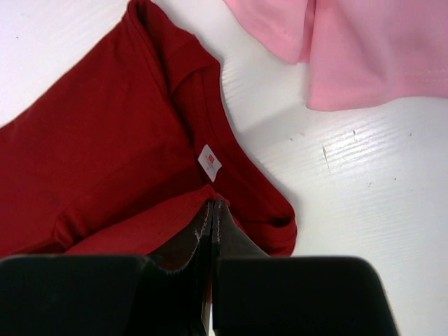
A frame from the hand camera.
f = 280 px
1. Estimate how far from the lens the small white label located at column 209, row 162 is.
24.0 cm from the camera.
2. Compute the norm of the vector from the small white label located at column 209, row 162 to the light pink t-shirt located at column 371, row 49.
Looks like 14.3 cm.
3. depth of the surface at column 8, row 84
It's 25.7 cm away.
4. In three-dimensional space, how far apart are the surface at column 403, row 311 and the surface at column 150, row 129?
Straight line: 31.8 cm.
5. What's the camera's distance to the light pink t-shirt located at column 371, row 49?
16.8 cm from the camera.
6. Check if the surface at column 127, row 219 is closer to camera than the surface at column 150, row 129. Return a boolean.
False
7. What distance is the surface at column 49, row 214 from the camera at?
Close to 30.1 cm.
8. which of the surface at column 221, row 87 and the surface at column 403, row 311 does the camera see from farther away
That would be the surface at column 403, row 311.
